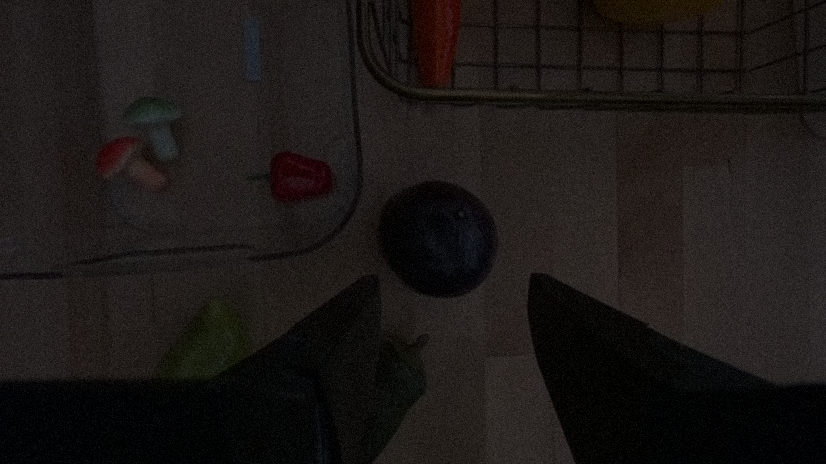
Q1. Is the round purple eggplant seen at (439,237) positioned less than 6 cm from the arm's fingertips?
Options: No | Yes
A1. No

